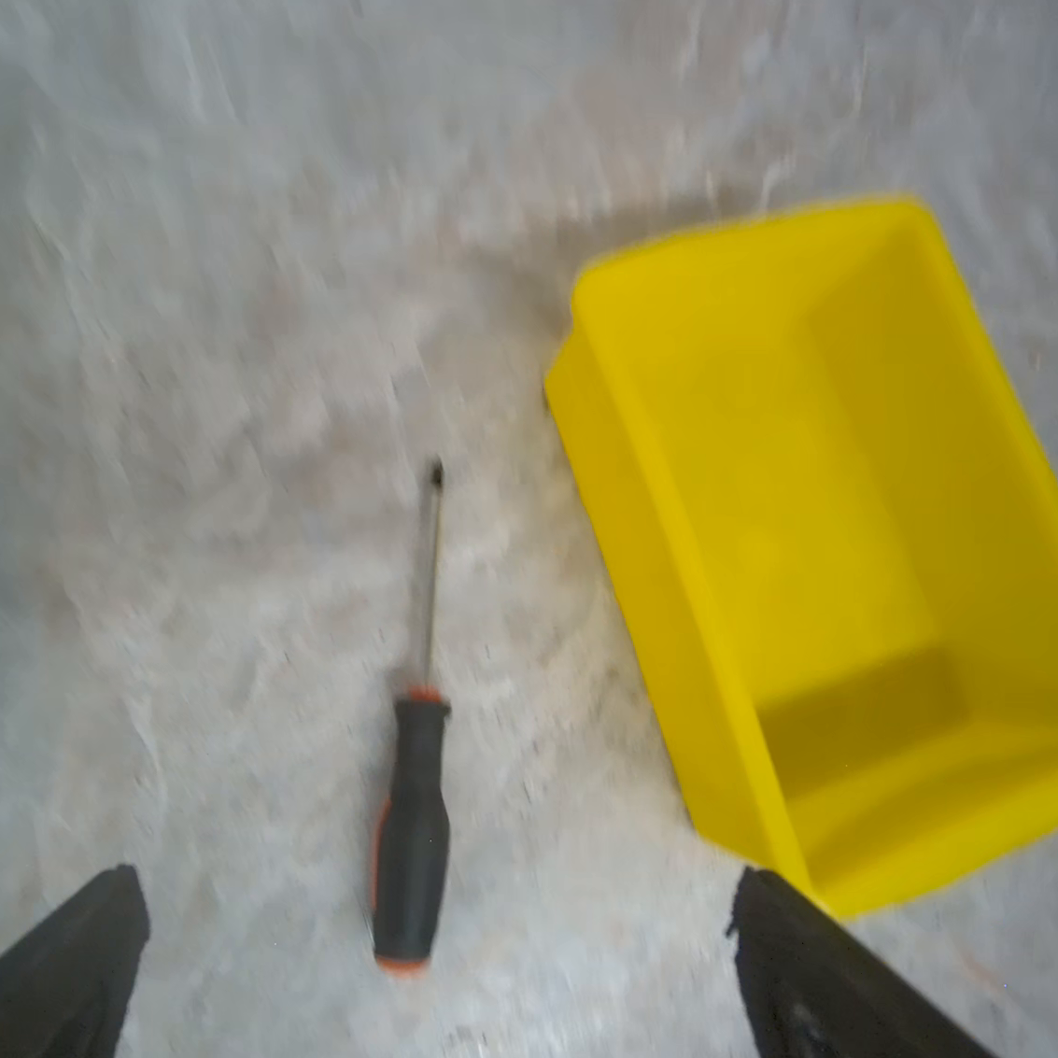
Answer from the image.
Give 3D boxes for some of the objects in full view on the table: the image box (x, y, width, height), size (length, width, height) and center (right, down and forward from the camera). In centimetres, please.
- black plastic part: [373, 697, 77, 267]; [8.7, 2.6, 2.6]; [-4.6, 10.7, 24.6] cm

